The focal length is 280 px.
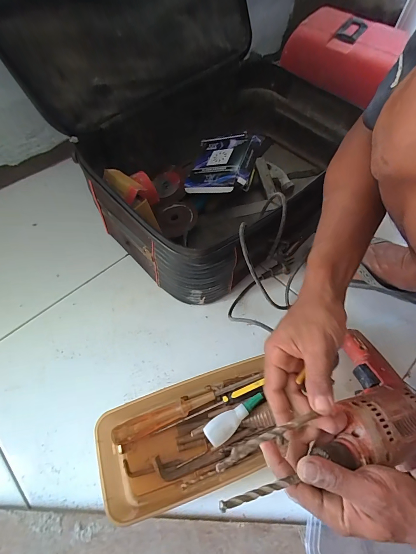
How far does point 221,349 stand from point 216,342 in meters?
0.014

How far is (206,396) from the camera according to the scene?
397mm

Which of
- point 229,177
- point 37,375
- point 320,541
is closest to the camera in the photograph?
point 320,541

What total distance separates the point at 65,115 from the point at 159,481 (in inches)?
21.78

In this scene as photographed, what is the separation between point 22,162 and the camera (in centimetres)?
64.4

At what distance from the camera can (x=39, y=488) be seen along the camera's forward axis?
0.373 m

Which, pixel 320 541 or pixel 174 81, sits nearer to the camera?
pixel 320 541

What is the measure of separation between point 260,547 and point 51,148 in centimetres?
82.4

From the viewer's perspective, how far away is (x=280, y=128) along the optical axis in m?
0.741

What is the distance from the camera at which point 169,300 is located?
51.1cm

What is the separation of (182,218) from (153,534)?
479mm

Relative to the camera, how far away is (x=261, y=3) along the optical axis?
2.670 feet

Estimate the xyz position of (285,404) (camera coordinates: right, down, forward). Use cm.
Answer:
(8.0, 13.2, 29.3)

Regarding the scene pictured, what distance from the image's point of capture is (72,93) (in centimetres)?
45.4

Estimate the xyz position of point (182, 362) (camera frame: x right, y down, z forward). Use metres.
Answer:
(-0.042, 0.139, 0.459)

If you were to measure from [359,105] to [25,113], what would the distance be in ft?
2.279

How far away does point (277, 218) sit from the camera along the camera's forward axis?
436 millimetres

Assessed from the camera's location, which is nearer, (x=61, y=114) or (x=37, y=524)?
(x=37, y=524)

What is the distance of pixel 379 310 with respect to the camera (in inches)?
20.13

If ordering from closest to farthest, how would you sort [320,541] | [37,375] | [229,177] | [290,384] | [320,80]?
1. [290,384]
2. [320,541]
3. [37,375]
4. [229,177]
5. [320,80]

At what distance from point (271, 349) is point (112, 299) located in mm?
318

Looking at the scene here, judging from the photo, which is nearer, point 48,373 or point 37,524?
point 37,524

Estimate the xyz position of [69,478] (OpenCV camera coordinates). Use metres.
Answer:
(-0.186, 0.269, 0.379)
